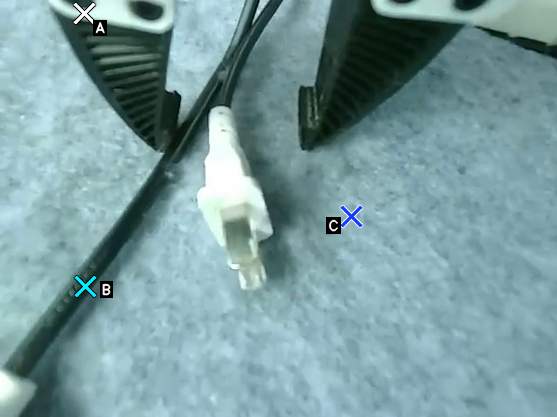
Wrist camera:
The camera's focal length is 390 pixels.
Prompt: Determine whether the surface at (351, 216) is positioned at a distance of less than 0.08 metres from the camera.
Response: No

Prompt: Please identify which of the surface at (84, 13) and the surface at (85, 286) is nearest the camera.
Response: Checking the surface at (84, 13) against the surface at (85, 286), the one with less depth is the surface at (84, 13).

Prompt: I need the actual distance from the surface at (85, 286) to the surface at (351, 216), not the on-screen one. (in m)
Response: Going straight from the surface at (85, 286) to the surface at (351, 216) covers 0.069 metres.

